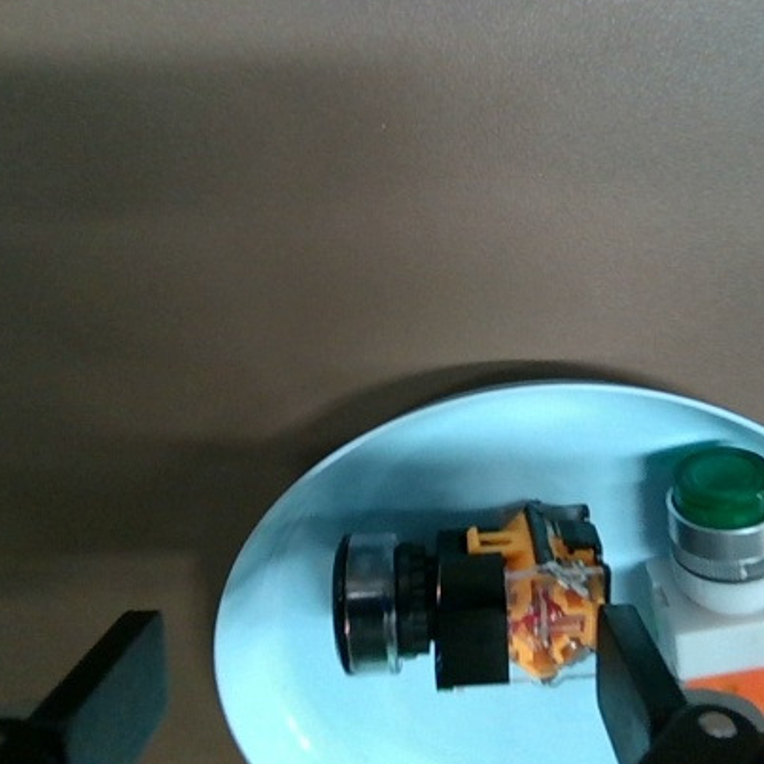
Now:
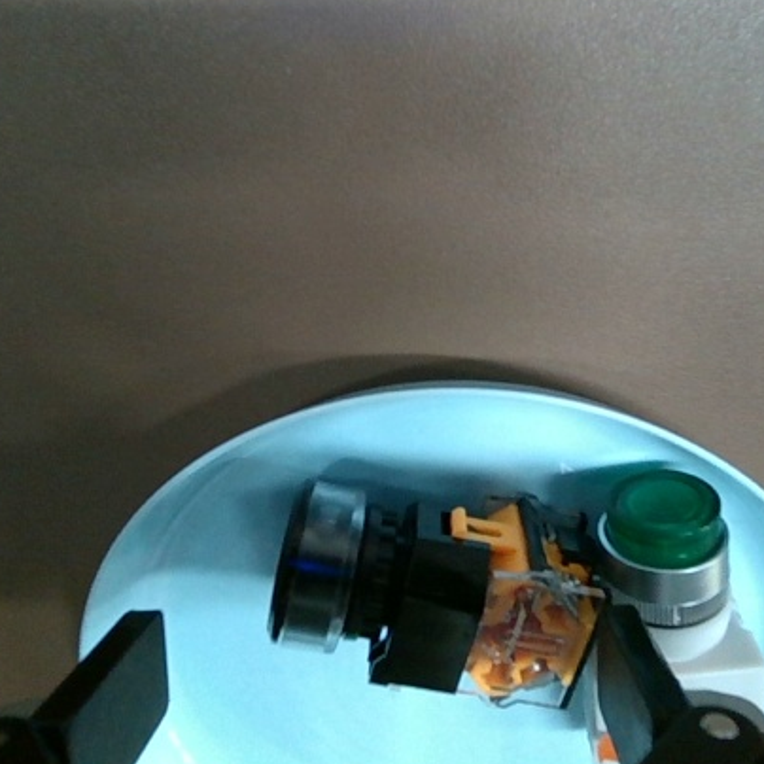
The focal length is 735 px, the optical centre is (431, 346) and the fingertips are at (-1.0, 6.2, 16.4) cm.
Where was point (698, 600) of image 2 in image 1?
[759, 557]
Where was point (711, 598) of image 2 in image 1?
out of view
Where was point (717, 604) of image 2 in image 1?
out of view
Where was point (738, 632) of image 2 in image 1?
out of view
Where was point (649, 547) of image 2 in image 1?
[713, 512]
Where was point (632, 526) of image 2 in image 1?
[696, 495]
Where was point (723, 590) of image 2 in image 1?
out of view
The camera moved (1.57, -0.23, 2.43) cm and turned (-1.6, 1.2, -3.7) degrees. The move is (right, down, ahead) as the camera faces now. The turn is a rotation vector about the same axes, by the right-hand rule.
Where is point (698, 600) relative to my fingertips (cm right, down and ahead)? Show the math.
In image 1: (759, 557)
Lens distortion: small
With the camera's turn undone = (759, 557) rotated by (1.6, -1.2, 3.7) degrees = (725, 553)
Disparity in y = 553 - 600 = -47 px
Pixels from centre = 553 - 346 = 207 px
Depth = (focal length * move down - pixels from centre * move ahead) / disparity = (735 * (-0.23) - 207 * 2.43) / (-47) = (-169.05 - 503.01) / (-47) = -672.06 / (-47) = 14.3 cm
Right of the camera = (x - centre x) * depth / focal length = (698 - 431) * 14.3 / 735 = 5.2 cm
Down from the camera = (y - centre y) * depth / focal length = (600 - 346) * 14.3 / 735 = 4.9 cm
From the fingertips = (right, down, depth) - fingertips = (5.2, 4.9, 14.3) - (-1.0, 6.2, 16.4) = (6.2, -1.3, -2.1) cm
Between the fingers? no
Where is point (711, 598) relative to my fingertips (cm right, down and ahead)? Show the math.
In image 1: out of view, so can't triangulate
Depth: about 14.6 cm
Right of the camera = (x - centre x) * depth / focal length = (711 - 431) * 14.6 / 735 = 5.6 cm
Down from the camera = (y - centre y) * depth / focal length = (598 - 346) * 14.6 / 735 = 5.0 cm
From the fingertips = (right, down, depth) - fingertips = (5.6, 5.0, 14.6) - (-1.0, 6.2, 16.4) = (6.6, -1.2, -1.8) cm
Between the fingers? no
